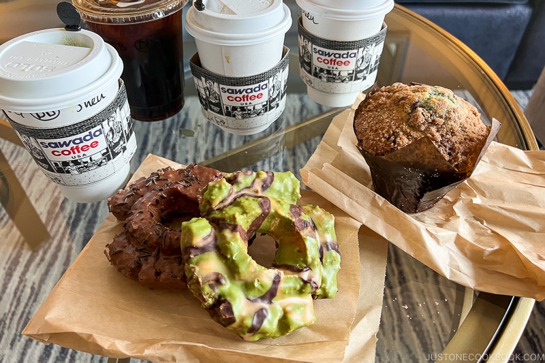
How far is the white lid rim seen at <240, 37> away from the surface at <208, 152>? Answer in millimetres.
roughly 152 mm
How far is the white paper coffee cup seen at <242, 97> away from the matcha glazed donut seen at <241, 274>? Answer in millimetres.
roughly 200 mm
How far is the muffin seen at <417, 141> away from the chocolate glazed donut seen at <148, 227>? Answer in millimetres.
roughly 211 mm
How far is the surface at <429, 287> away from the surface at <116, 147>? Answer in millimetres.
roughly 285 mm
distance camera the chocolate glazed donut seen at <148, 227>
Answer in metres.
roughly 0.51 m
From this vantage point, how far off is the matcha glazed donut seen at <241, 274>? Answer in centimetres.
roughly 45 cm
